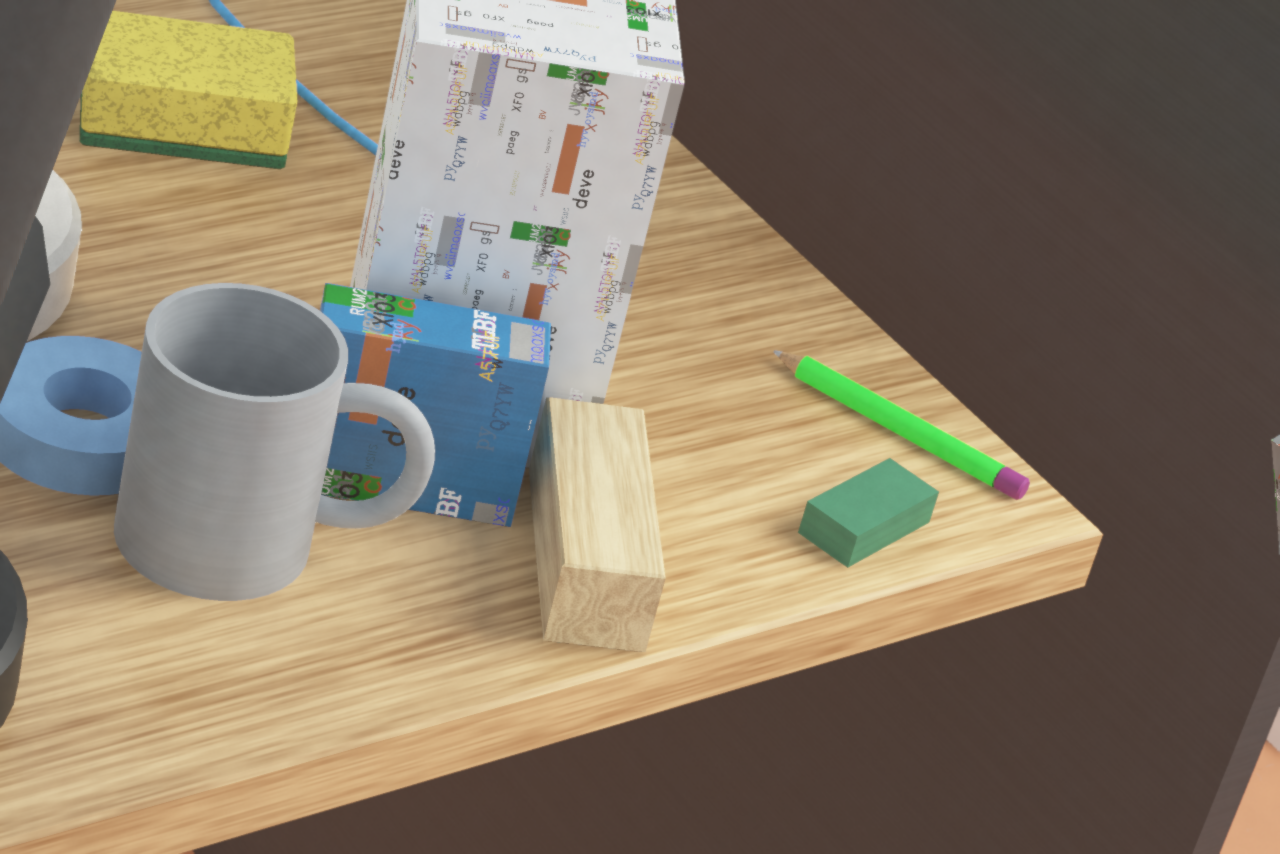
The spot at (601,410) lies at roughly 4.4 feet from the camera.
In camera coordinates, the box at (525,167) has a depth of 4.2 feet.
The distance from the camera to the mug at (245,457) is 4.0 feet.
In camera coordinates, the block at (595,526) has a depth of 4.2 feet.
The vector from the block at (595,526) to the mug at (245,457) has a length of 0.4 feet.
